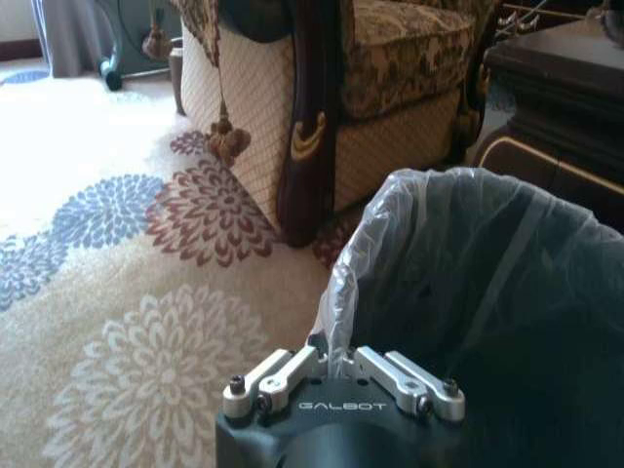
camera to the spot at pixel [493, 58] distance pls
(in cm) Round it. 47
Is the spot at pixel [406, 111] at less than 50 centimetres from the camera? No.
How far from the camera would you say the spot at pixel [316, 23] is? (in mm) 748
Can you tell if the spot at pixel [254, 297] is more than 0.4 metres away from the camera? Yes.
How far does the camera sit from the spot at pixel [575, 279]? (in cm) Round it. 21
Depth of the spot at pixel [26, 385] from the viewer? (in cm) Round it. 70
